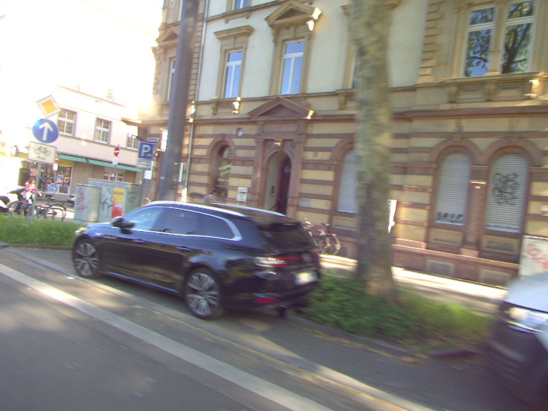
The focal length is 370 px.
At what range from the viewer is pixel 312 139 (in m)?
13.8

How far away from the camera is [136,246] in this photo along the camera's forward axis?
5753mm

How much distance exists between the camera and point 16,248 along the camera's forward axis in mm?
8617

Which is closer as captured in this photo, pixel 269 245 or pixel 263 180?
pixel 269 245

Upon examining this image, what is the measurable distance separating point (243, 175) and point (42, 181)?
20859 millimetres

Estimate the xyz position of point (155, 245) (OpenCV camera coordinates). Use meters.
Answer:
(-1.71, 0.57, 5.54)

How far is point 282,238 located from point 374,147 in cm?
174

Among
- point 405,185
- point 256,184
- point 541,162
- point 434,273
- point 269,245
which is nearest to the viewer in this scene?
point 269,245

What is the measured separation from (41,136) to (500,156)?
12.2 meters

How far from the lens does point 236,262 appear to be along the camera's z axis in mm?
4658

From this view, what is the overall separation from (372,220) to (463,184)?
7076mm

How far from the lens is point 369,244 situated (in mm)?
5154

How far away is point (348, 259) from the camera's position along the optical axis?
12.0m

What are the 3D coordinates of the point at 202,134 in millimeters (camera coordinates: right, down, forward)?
(-3242, -3111, 17442)

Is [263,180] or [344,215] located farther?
[263,180]

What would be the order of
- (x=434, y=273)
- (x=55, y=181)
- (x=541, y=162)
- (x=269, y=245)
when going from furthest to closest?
(x=55, y=181) → (x=434, y=273) → (x=541, y=162) → (x=269, y=245)

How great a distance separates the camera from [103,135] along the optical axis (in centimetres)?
3271

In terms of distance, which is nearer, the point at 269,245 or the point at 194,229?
the point at 269,245

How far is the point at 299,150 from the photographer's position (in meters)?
14.0

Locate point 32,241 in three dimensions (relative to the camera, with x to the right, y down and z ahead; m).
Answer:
(-5.48, 0.81, 8.94)

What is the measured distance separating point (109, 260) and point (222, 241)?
230 cm

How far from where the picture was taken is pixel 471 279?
9969 millimetres

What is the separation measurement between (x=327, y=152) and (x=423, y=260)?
5004mm
